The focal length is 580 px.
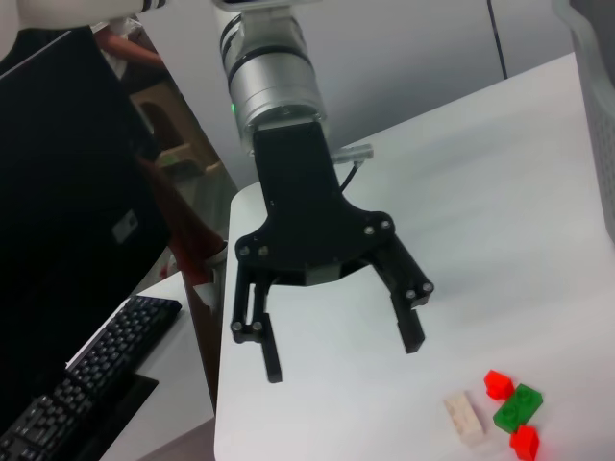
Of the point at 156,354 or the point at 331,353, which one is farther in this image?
the point at 156,354

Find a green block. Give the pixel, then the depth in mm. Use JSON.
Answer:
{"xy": [519, 404], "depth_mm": 376}

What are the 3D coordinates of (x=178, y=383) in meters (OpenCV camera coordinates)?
(-0.193, 0.213, 0.834)

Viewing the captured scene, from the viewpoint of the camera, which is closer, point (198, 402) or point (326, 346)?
point (326, 346)

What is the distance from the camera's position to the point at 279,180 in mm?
351

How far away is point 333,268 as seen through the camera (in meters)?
0.333

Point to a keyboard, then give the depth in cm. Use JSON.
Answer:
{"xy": [86, 384], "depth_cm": 85.7}

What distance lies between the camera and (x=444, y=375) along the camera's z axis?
1.389 ft

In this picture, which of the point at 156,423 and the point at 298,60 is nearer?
the point at 298,60

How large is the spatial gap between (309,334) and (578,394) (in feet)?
0.723

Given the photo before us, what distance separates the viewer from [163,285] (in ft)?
3.408

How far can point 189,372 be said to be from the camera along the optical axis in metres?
0.843

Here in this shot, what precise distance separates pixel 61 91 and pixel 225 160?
22.3cm

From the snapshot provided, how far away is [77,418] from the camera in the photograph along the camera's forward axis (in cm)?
80.9

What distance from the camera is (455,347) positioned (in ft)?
1.438

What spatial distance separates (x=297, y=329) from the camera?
0.521m

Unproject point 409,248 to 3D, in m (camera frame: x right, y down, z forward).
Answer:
(0.090, 0.013, 0.542)

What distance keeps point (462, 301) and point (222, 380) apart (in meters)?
0.218

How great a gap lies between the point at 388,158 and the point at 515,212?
0.190m
